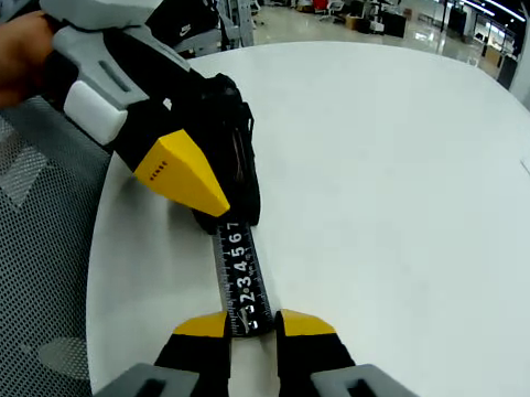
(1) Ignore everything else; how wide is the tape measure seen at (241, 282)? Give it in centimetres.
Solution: 2.3 centimetres
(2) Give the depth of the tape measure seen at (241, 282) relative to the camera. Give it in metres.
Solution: 0.122 metres
